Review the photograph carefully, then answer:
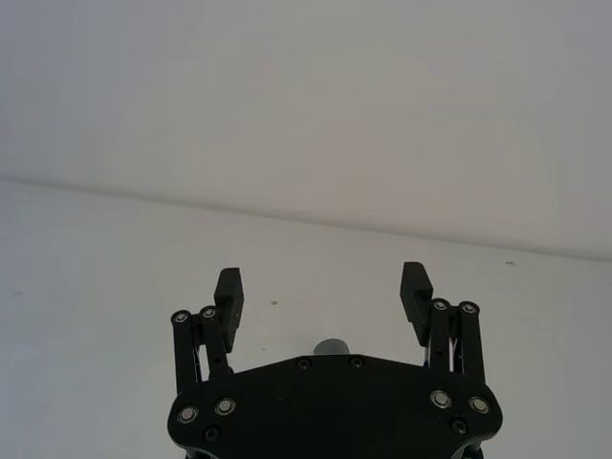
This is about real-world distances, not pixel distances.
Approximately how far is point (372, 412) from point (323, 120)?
14.01 inches

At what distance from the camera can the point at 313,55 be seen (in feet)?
1.245

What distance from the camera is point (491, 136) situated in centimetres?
38.2

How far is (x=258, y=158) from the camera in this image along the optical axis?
17.95 inches

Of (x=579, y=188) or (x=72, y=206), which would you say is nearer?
(x=579, y=188)

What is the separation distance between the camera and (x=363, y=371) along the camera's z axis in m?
0.111

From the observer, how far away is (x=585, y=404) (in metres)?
0.264

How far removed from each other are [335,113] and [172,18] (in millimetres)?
198

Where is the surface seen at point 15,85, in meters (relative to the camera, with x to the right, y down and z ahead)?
(-0.379, -0.186, 0.483)

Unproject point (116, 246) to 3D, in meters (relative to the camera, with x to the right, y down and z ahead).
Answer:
(-0.214, 0.019, 0.418)

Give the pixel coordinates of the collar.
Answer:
(332,347)

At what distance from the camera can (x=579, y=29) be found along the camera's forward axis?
321 millimetres

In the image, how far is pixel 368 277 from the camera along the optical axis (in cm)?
38.0

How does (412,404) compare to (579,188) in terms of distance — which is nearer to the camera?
(412,404)

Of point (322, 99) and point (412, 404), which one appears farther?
point (322, 99)

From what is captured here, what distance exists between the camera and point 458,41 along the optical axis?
1.130ft

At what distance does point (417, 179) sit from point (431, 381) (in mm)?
343

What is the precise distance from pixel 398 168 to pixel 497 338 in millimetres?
202
